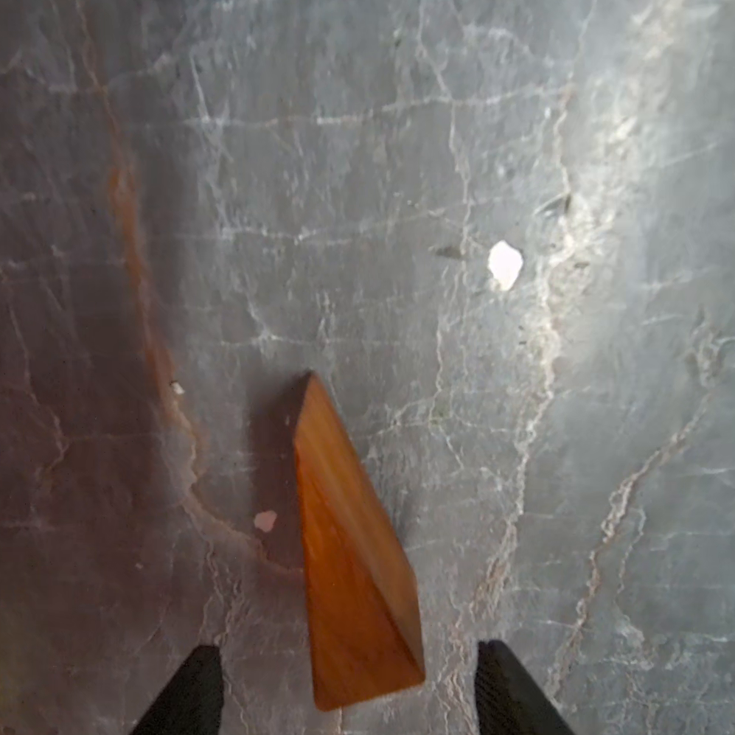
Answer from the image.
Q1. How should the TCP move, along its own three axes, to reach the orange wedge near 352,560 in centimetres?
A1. 0.0 cm right, then 2.0 cm up, then 0.6 cm forward

